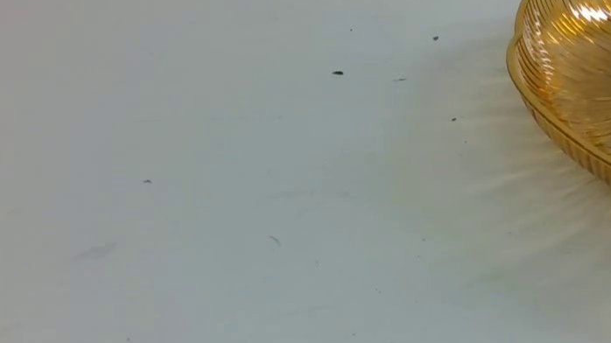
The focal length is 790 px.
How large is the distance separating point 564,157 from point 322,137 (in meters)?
0.114

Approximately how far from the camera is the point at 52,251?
342 millimetres

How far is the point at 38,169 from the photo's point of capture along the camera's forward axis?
39.2 cm

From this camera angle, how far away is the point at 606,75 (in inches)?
15.22

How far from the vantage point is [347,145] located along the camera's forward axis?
1.249 ft

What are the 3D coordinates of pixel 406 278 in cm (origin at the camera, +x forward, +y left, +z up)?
(30.5, -4.0, -4.2)

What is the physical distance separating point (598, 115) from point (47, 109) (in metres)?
0.283

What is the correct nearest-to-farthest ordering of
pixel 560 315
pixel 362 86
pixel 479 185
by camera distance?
pixel 560 315 → pixel 479 185 → pixel 362 86

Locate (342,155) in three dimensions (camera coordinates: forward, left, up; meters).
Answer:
(0.376, -0.018, 0.008)

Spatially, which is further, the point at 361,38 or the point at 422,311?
the point at 361,38

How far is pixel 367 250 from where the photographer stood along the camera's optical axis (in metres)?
0.320

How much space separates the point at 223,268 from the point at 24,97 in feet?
0.631

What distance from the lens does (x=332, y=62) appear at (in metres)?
0.446

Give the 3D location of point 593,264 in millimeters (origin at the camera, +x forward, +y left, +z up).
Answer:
(300, -111, -36)

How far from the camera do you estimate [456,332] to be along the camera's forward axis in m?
0.280

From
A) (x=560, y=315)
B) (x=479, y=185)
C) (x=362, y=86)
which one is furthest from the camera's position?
(x=362, y=86)

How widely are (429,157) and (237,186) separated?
0.295ft

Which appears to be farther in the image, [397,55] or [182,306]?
[397,55]

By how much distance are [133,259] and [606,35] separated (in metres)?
0.256

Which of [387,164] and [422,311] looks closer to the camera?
[422,311]

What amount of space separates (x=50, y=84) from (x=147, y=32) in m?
0.070

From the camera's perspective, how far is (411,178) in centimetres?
35.6

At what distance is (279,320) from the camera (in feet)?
0.968
